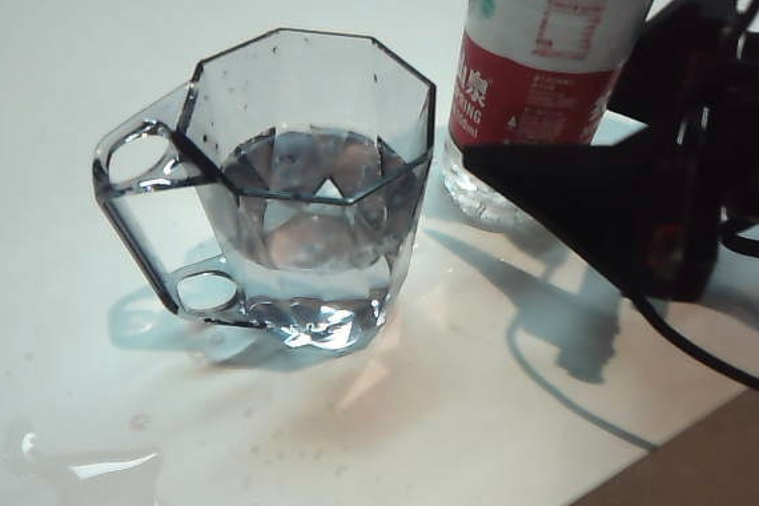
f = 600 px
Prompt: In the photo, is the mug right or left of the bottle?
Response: left

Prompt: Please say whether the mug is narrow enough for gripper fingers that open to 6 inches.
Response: yes

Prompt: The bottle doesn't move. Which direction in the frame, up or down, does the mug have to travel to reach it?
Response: up

